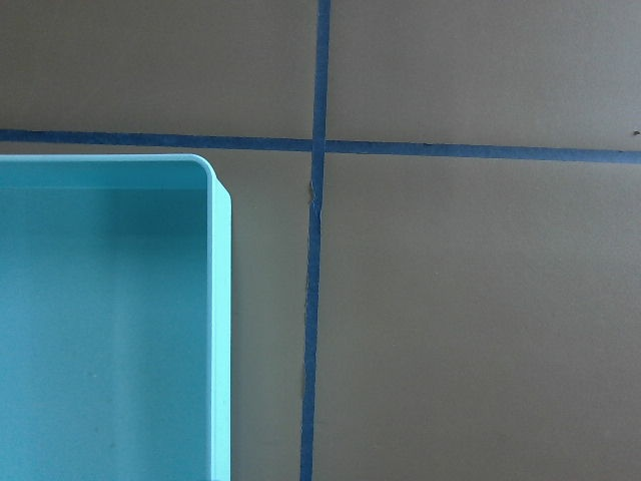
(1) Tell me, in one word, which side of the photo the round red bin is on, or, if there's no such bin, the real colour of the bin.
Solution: Turquoise
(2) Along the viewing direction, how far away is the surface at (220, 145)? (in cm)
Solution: ~38.5 centimeters
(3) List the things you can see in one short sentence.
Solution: I can see a turquoise bin and strips of blue tape on a greyish-brown surface.
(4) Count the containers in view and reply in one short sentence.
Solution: There is one container.
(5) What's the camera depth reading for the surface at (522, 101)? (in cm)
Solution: ~38.7 centimeters
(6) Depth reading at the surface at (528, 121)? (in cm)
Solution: ~38.7 centimeters
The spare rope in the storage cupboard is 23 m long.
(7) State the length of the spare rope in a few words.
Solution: 23 m long
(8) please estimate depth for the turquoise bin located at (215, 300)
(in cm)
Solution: ~30.6 centimeters
